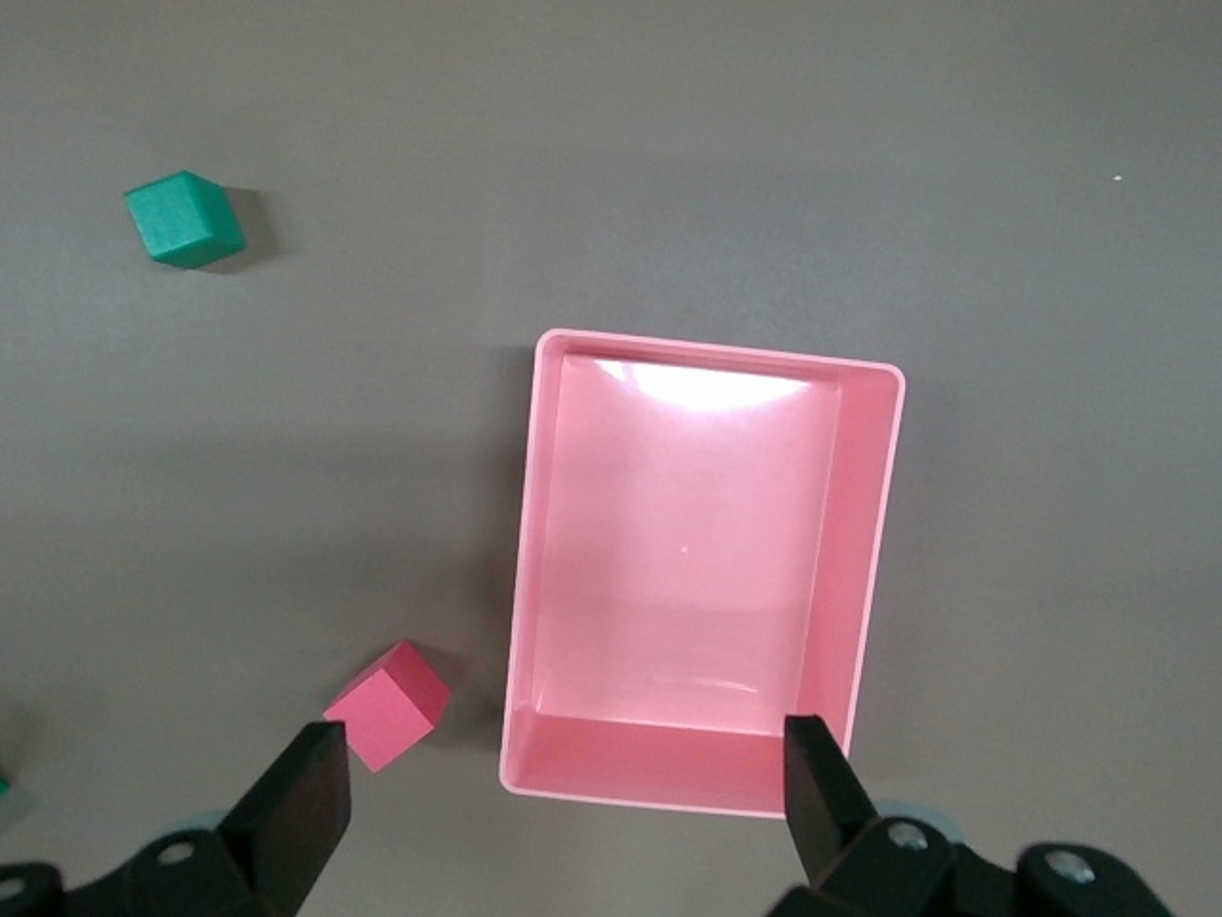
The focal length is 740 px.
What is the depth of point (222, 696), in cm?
60.8
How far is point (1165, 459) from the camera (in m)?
0.583
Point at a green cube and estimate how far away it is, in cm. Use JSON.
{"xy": [184, 218], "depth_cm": 51.1}
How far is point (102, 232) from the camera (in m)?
0.560
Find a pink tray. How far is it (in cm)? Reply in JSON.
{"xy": [707, 497], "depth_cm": 58.5}
